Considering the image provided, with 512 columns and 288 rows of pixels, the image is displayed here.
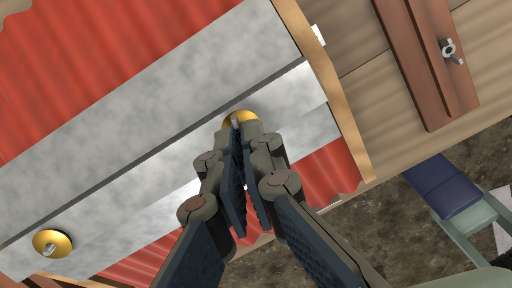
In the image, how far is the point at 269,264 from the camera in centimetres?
146.9

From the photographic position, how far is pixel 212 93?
213mm

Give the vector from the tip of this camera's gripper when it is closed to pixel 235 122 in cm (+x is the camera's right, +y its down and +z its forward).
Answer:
(-0.5, -1.8, 0.4)

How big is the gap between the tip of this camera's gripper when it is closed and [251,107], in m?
0.040

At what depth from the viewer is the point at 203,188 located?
0.137 m

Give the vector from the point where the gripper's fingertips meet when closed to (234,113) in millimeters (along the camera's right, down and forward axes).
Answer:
(-7, -25, 22)

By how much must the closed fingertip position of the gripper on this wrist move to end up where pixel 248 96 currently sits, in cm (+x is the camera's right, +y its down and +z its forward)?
(0.2, -3.6, 2.4)

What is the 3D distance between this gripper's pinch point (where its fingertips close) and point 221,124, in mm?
39

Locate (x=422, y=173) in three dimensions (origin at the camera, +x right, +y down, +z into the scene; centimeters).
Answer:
(32.6, 5.8, 58.6)

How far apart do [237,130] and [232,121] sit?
0.014 m

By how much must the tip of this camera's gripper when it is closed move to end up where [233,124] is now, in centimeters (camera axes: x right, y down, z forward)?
(-0.6, -1.7, 0.4)

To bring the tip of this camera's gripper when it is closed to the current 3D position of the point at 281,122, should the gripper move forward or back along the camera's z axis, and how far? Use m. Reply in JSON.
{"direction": "forward", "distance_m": 0.032}

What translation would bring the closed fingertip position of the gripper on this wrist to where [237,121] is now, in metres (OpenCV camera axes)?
(-0.004, -0.019, 0.007)

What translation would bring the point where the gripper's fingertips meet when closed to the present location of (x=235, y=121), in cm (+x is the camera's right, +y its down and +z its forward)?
(-0.5, -1.9, 0.3)

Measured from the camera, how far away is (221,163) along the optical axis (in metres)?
0.138

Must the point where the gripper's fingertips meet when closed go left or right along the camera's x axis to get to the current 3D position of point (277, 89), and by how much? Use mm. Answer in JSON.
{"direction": "right", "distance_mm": 21}

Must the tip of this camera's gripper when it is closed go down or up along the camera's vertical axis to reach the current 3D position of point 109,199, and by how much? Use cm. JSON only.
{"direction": "down", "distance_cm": 3.5}

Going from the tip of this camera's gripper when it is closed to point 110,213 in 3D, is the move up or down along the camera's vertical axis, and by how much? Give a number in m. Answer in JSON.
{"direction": "down", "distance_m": 0.046}
